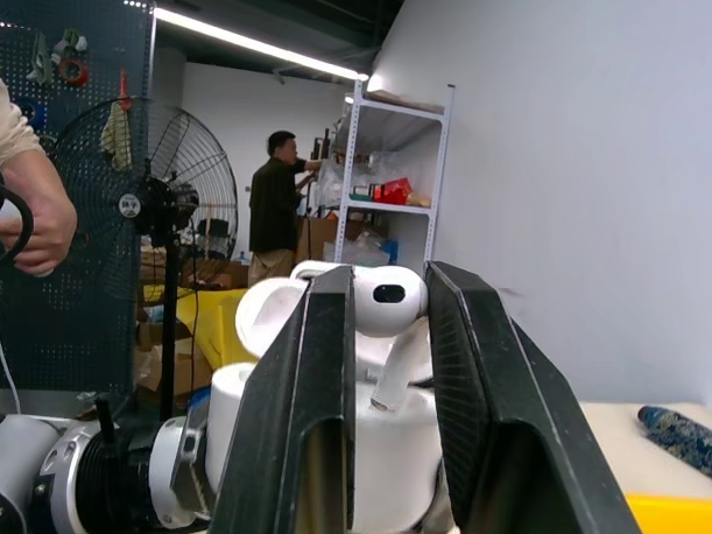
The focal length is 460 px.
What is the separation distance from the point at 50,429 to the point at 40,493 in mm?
42

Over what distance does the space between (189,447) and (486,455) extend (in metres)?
0.23

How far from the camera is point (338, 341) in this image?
0.07 meters

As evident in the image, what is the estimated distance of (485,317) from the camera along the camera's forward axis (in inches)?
2.80

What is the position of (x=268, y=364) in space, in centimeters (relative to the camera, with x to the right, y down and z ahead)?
(-1.3, 1.4, 6.9)

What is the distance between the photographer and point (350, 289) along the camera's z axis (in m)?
0.08

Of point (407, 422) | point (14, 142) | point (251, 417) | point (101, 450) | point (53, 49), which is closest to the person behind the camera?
point (251, 417)

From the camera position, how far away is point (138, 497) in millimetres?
244

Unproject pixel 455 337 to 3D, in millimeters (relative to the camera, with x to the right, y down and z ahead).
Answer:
(16, 11, 74)

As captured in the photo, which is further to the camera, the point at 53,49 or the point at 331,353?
the point at 53,49

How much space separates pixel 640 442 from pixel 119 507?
0.65 m

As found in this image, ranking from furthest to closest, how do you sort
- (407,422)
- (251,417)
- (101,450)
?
(101,450)
(407,422)
(251,417)

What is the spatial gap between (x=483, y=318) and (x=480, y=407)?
0.01 metres

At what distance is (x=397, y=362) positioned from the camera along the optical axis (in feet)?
0.36

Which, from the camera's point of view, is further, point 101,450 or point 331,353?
point 101,450

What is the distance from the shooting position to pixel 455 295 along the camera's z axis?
76mm

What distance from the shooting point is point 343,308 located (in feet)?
0.24

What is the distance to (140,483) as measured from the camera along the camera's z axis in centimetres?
24.3

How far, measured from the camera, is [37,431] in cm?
26.4

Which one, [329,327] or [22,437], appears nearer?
[329,327]

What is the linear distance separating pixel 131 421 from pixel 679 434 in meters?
0.67

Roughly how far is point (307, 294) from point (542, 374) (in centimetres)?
3.9

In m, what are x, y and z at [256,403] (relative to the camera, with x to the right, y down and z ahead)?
(-0.013, 0.019, 0.063)
